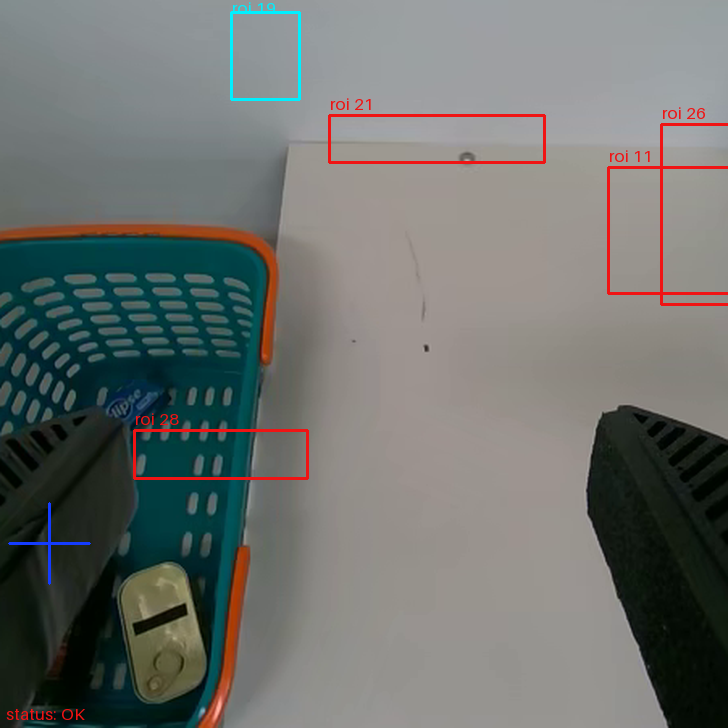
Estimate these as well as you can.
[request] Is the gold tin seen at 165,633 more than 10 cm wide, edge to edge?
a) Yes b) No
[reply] b
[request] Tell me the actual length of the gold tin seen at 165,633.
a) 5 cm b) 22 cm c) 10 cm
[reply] c
